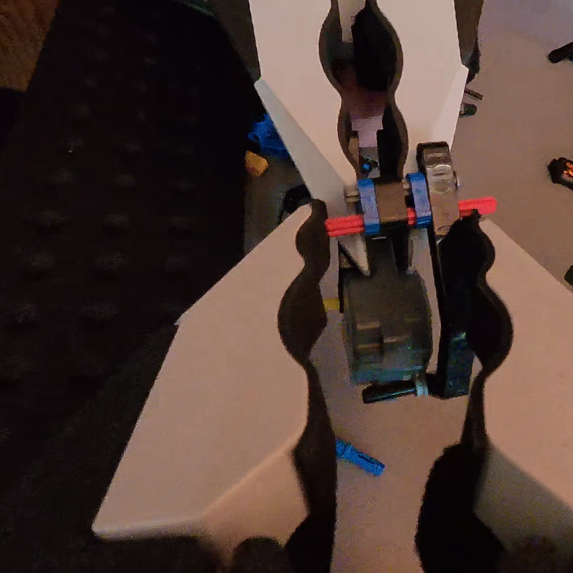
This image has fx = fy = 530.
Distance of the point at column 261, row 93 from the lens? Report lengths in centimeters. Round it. Approx. 16 cm
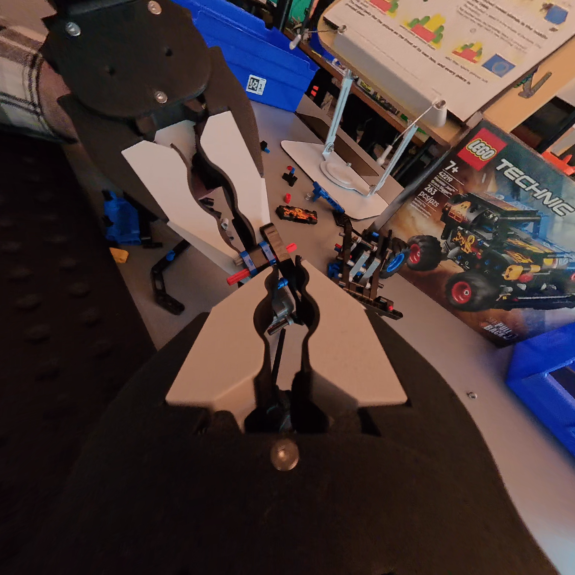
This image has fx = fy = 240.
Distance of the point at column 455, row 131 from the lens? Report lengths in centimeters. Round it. Approx. 31 cm
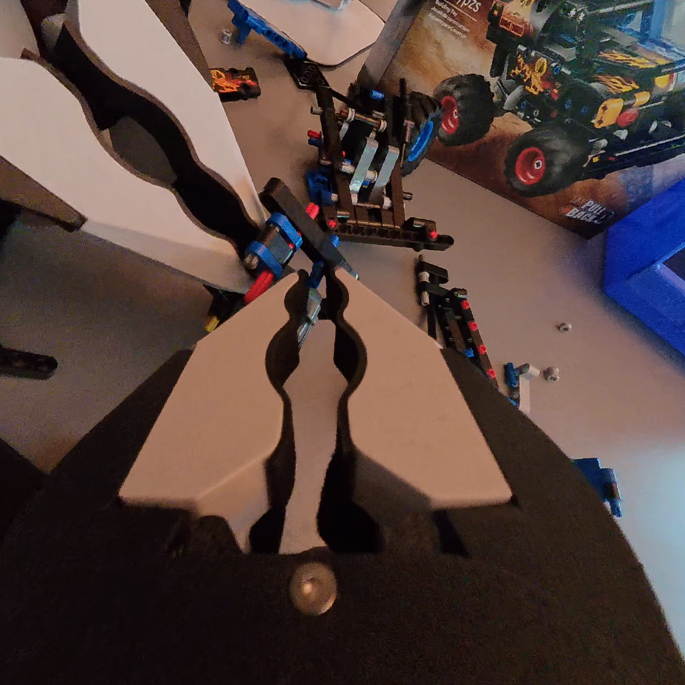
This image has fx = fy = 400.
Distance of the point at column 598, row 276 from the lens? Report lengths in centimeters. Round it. Approx. 38 cm
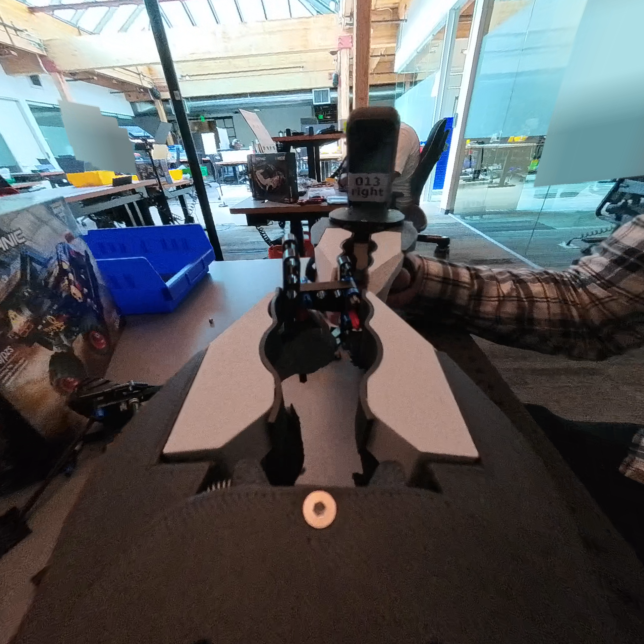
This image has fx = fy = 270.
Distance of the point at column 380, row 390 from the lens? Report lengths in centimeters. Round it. Approx. 8 cm
